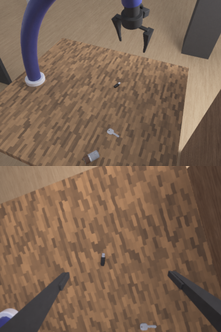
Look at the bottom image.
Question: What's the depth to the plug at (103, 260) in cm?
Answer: 33.3 cm

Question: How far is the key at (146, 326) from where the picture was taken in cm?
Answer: 34.9 cm

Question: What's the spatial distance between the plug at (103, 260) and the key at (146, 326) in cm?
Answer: 25.1 cm

